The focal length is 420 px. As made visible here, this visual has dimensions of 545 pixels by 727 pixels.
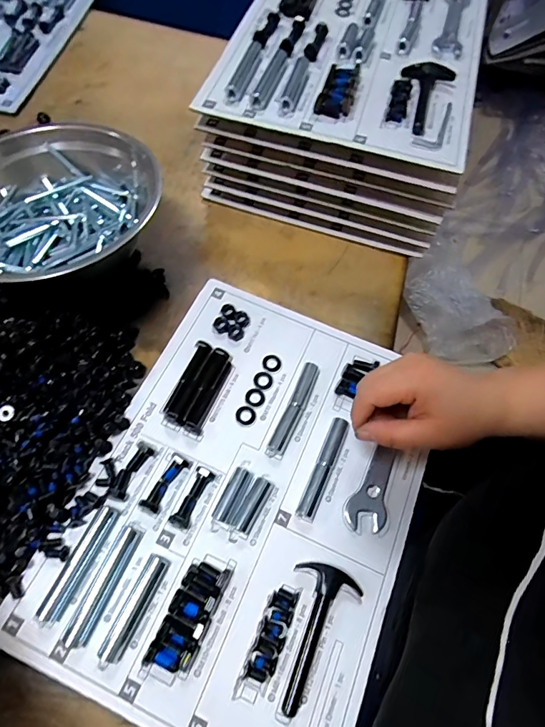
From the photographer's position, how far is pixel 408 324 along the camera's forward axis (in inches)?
51.63

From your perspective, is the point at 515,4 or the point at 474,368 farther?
the point at 515,4

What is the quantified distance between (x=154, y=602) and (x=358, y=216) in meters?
0.44

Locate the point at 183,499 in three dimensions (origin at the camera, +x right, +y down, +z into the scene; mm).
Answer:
(-78, 119, 370)

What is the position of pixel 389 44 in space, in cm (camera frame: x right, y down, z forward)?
(13.7, -37.4, 49.3)

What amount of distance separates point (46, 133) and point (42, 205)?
0.230 ft

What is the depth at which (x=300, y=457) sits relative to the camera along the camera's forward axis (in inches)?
15.60

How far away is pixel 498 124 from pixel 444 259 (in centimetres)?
99.5

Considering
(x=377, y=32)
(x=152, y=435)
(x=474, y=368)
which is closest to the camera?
(x=152, y=435)

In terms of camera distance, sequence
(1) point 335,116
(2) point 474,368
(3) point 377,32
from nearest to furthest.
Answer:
(1) point 335,116 → (3) point 377,32 → (2) point 474,368

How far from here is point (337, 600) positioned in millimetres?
344

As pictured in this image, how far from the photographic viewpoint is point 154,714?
0.999 feet

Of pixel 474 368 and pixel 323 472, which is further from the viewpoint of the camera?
pixel 474 368

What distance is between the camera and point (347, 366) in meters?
0.43

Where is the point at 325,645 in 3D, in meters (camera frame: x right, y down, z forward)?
(0.041, 0.220, 0.329)

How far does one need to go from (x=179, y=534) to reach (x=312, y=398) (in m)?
0.17

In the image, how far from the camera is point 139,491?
1.216 feet

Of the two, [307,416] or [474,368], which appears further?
[474,368]

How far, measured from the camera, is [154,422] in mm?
401

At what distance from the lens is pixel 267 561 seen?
1.164 ft

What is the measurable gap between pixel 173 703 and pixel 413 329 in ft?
3.87

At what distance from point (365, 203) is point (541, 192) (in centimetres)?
169.1

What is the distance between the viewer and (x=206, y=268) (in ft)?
1.61
